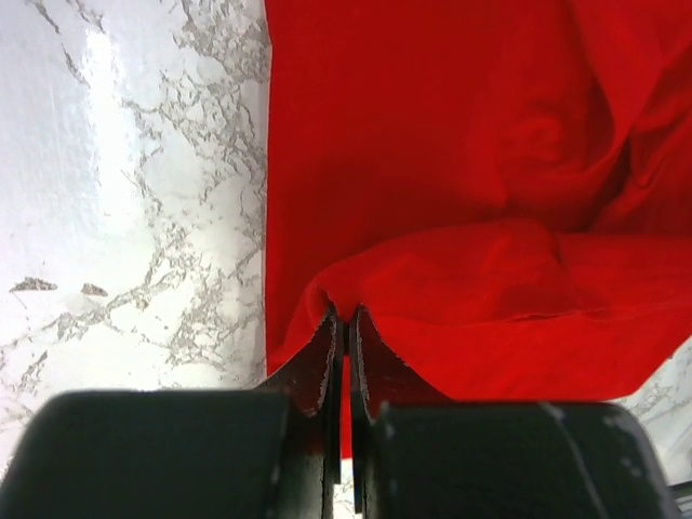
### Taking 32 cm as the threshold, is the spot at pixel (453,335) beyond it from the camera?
no

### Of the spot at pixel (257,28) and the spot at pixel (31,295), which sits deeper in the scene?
the spot at pixel (31,295)

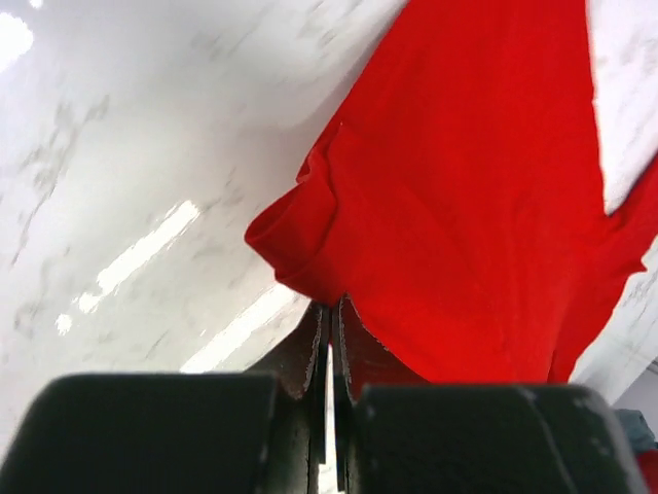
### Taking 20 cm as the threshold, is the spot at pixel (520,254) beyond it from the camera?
yes

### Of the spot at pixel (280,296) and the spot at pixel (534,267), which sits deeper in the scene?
the spot at pixel (534,267)

